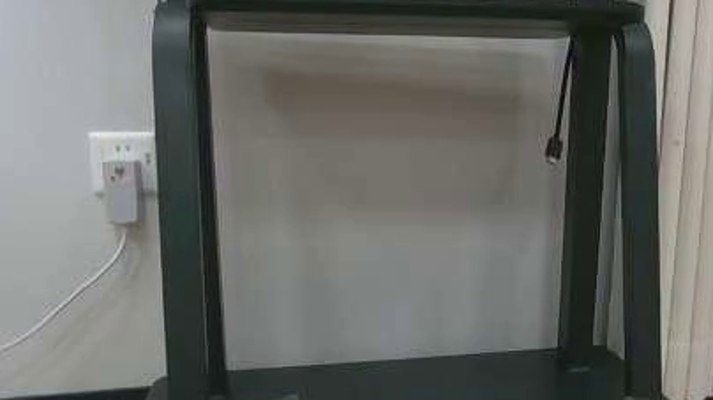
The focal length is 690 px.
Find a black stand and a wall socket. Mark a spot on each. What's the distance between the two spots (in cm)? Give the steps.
Black stand: pixel (533, 388), depth ≈ 97.1 cm
Wall socket: pixel (106, 145), depth ≈ 92.2 cm
Difference across the image ≈ 67.1 cm
Depth difference = 97.1 - 92.2 = 4.9 cm
Straight-line distance = sqrt(difference across the image^2 + depth difference^2) = sqrt(67.1^2 + 4.9^2) = 67.3 cm
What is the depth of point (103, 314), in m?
0.981
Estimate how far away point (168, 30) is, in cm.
70.4
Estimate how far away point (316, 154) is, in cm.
100.1
